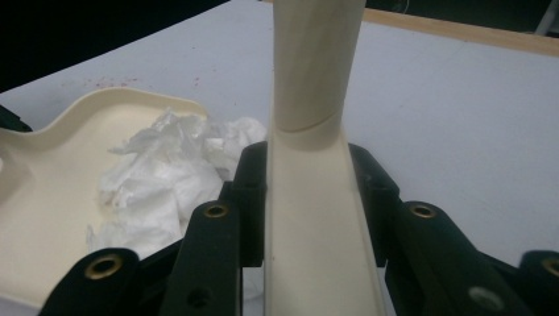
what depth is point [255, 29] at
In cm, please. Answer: 41.2 centimeters
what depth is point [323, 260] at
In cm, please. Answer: 6.8 centimeters
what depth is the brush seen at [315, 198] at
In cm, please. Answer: 8.3 centimeters
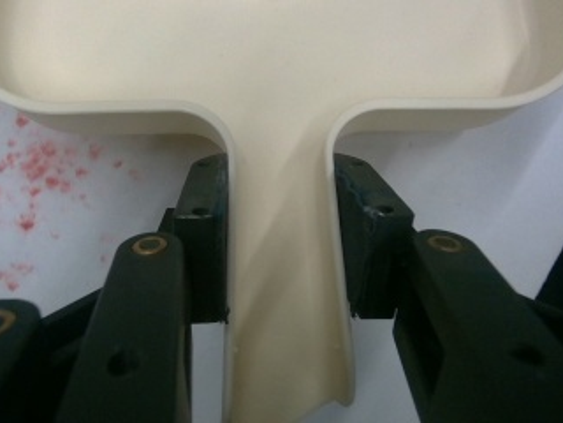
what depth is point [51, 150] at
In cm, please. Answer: 12.7 centimeters
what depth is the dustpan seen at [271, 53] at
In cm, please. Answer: 12.0 centimeters
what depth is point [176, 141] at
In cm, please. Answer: 12.9 centimeters
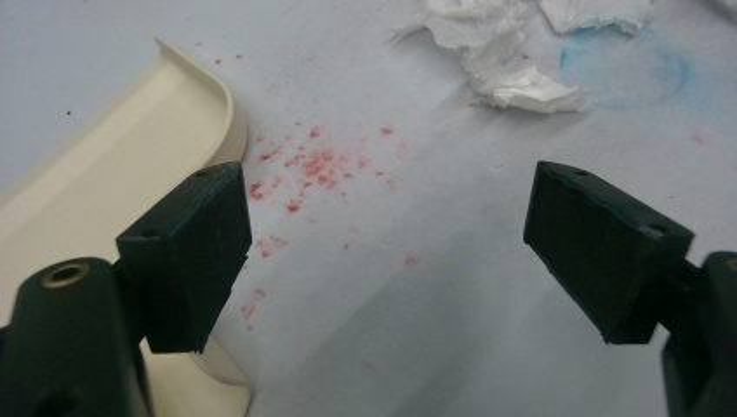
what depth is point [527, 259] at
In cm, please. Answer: 12.6 centimeters
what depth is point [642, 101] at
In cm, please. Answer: 14.3 centimeters
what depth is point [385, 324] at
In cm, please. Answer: 12.6 centimeters
